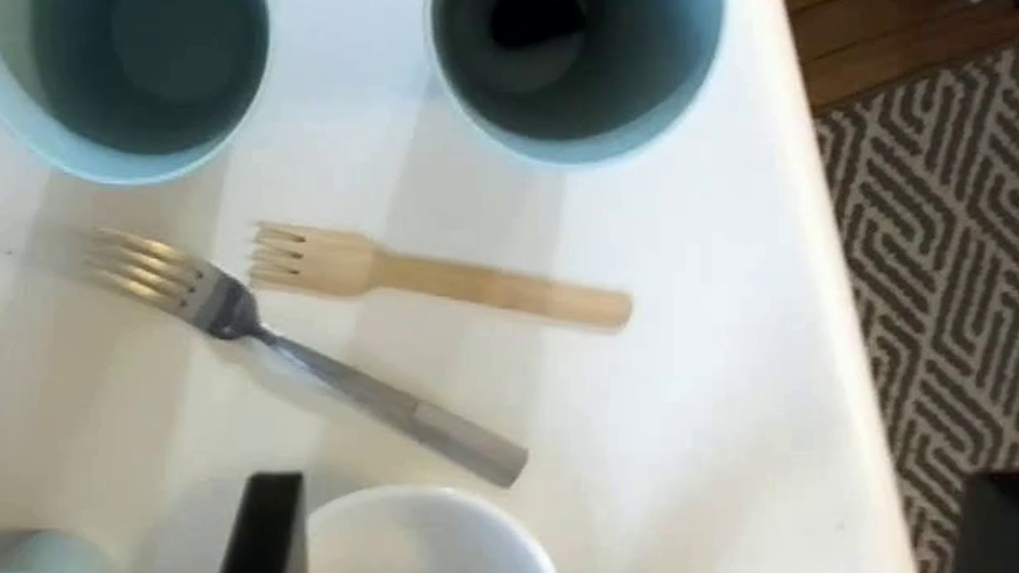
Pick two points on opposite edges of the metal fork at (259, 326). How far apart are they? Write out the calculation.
Real span ~ 20.1 cm
Edge pixels: (86, 239), (526, 460)
Span in the image = sqrt((526 - 86)**2 + (460 - 239)**2) = 492 px
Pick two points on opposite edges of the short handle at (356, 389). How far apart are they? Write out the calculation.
Real span ~ 12.1 cm
Edge pixels: (262, 342), (521, 471)
Span in the image = sqrt((521 - 262)**2 + (471 - 342)**2) = 289 px
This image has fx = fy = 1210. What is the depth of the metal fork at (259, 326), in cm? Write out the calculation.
Depth = focal length * real span / span in the image = 1210 * 20.1 / 492 = 49.4 cm
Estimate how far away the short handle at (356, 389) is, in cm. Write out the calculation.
Depth = focal length * real span / span in the image = 1210 * 12.1 / 289 = 50.7 cm
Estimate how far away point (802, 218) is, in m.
0.492
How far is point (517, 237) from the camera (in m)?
0.488
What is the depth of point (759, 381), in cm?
50.6
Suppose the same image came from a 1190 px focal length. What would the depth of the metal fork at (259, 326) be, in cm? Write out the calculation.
Depth = focal length * real span / span in the image = 1190 * 20.1 / 492 = 48.6 cm
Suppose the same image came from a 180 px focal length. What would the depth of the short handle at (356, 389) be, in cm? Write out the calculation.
Depth = focal length * real span / span in the image = 180 * 12.1 / 289 = 7.5 cm
